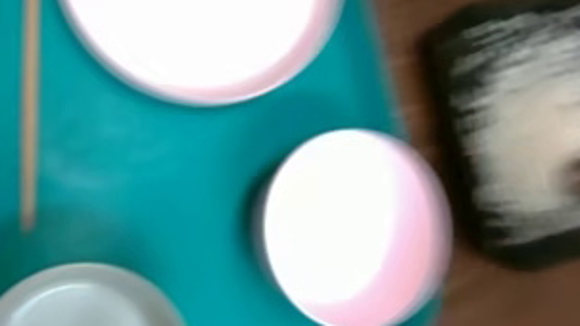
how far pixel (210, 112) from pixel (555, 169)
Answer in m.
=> 0.271 m
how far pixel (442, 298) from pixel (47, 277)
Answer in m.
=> 0.277 m
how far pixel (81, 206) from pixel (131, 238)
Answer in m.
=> 0.037 m
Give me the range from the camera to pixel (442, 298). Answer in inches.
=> 18.1 in
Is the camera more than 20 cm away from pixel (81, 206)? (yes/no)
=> yes
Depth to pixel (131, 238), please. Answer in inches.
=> 14.8 in
